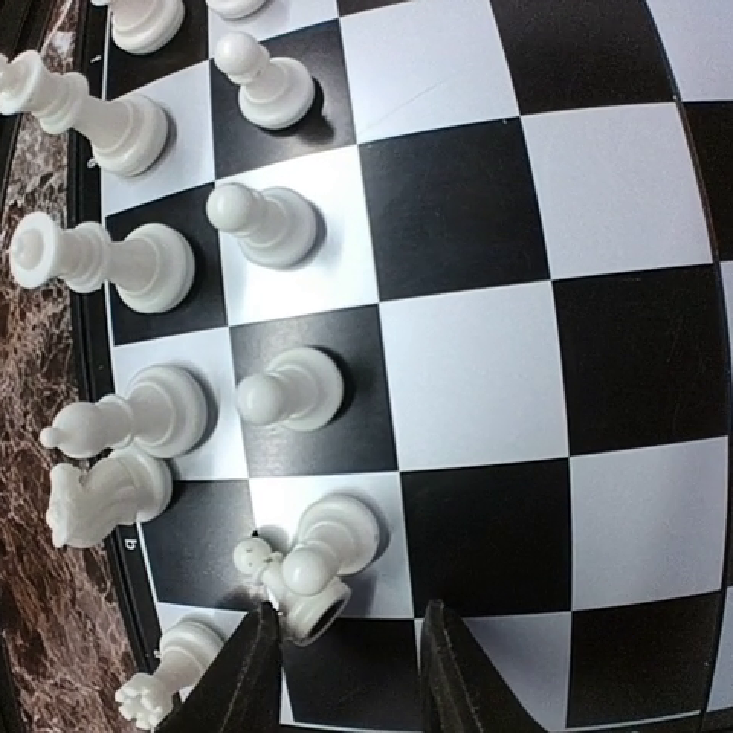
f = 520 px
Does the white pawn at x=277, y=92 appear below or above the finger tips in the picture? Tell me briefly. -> The white pawn at x=277, y=92 appears above the finger tips in the picture.
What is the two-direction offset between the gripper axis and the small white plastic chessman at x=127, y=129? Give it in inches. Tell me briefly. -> Move 1.9 in left and 3.6 in up.
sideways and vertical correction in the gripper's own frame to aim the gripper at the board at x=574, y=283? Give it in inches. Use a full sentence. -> It's 1.5 in right and 2.5 in up in the gripper's frame.
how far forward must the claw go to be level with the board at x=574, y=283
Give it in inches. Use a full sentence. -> The remaining forward travel before the fingers are even with the board at x=574, y=283 is 0.8 in.
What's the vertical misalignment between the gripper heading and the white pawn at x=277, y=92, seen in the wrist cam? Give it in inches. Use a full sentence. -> Viewed through the wrist-mounted camera, the white pawn at x=277, y=92 is displaced vertically from the gripper's boresight by 3.8 in up.
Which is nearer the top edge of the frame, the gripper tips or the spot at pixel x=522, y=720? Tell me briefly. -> The gripper tips are closer to the top edge than the spot at pixel x=522, y=720.
